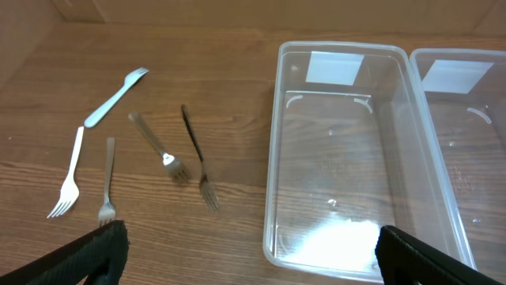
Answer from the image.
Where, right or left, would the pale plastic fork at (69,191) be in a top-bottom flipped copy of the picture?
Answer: left
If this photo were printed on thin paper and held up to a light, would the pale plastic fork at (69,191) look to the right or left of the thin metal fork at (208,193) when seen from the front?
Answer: left
